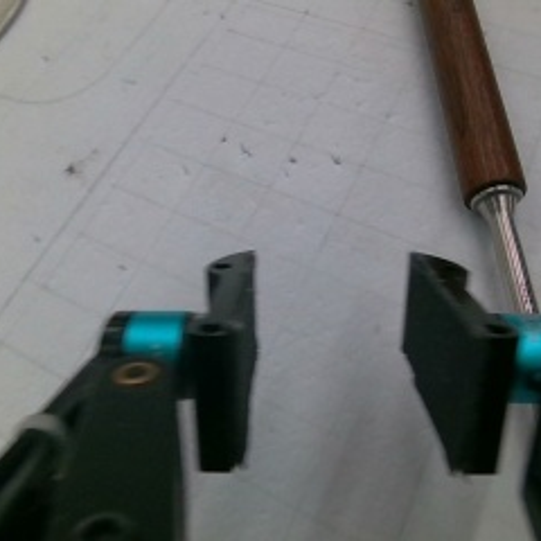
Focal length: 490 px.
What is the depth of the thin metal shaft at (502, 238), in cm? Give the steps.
Physical size: about 3.2 cm
Endpoints: (495, 187), (511, 303)
Size in pixels = sqrt((511 - 495)^2 + (303 - 187)^2) = 117 px
Depth = focal length * physical size / size in pixels = 490 * 3.2 / 117 = 13.4 cm
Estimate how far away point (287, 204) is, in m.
0.15
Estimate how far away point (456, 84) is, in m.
0.15
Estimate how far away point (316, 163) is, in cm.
16.0
